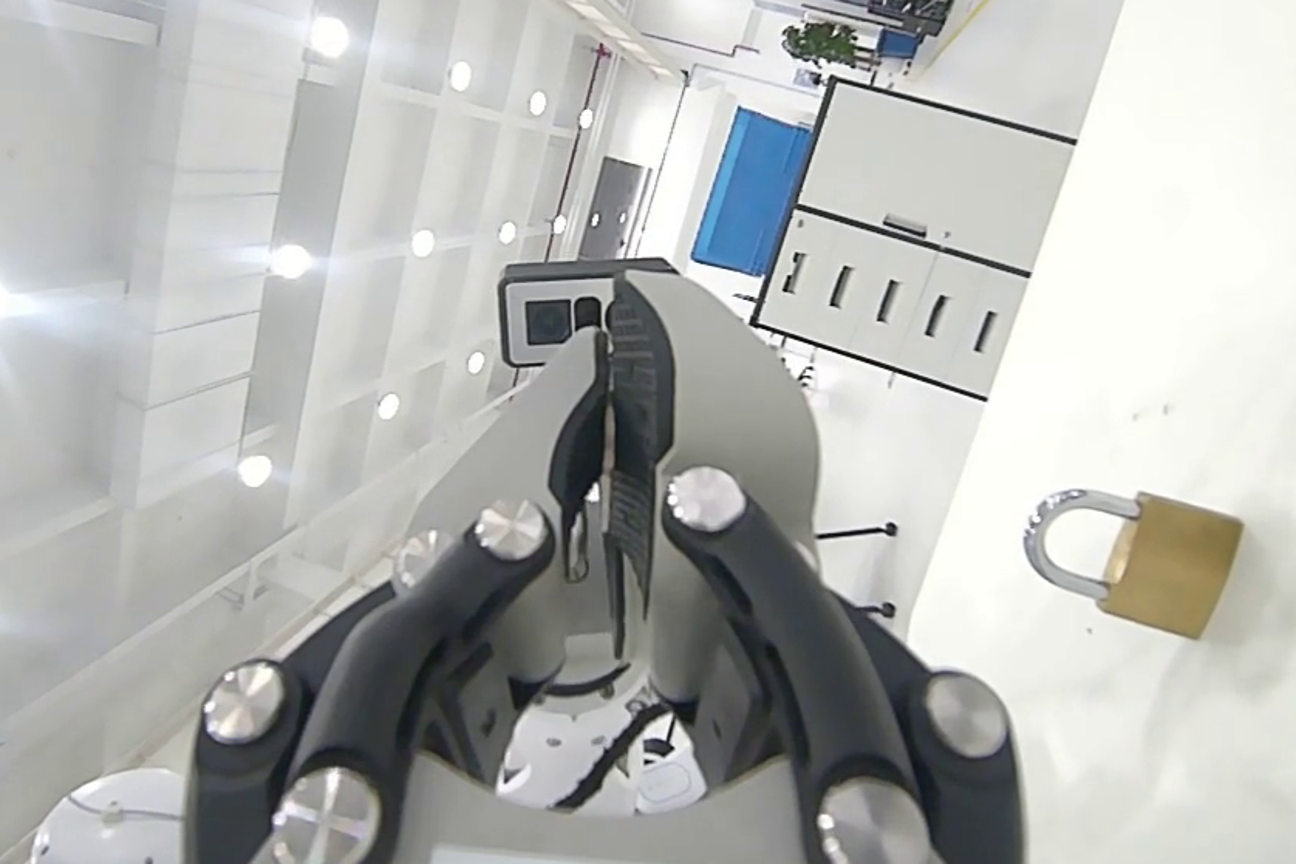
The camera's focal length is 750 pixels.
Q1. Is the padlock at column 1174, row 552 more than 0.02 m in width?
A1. Yes

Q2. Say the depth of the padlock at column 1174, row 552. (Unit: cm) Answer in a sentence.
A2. The padlock at column 1174, row 552 lies at roughly 23.5 cm from the camera.

